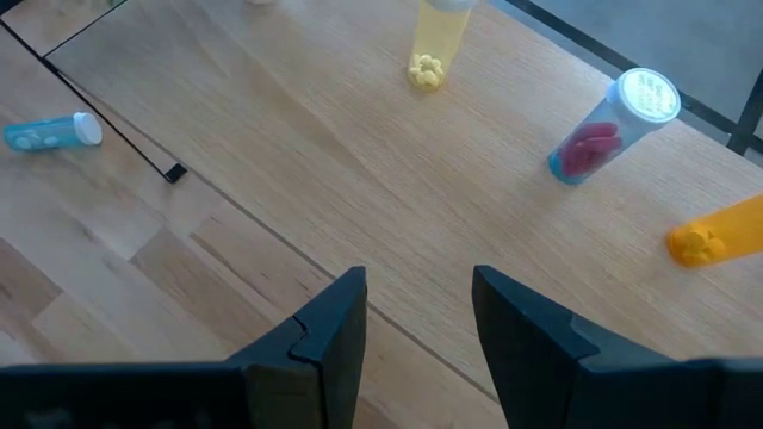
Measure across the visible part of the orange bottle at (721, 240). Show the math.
Actual span ~ 2.2 cm
Edges: (711, 214), (728, 258)
Apparent span = sqrt((728 - 711)**2 + (258 - 214)**2) = 47 px
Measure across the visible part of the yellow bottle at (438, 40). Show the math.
Actual span ~ 2.4 cm
Edges: (415, 31), (458, 49)
Apparent span = sqrt((458 - 415)**2 + (49 - 31)**2) = 47 px
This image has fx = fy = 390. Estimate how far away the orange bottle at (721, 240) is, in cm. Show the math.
Distance from the camera = focal length * actual span / apparent span = 390 * 2.2 / 47 = 18.3 cm
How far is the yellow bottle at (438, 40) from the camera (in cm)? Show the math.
Distance from the camera = focal length * actual span / apparent span = 390 * 2.4 / 47 = 19.9 cm
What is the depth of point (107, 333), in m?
0.290
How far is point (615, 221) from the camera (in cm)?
20.0
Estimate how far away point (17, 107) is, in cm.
34.3
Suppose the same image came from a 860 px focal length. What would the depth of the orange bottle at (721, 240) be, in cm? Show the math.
Distance from the camera = focal length * actual span / apparent span = 860 * 2.2 / 47 = 40.3 cm
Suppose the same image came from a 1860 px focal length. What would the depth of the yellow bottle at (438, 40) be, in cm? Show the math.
Distance from the camera = focal length * actual span / apparent span = 1860 * 2.4 / 47 = 95.0 cm
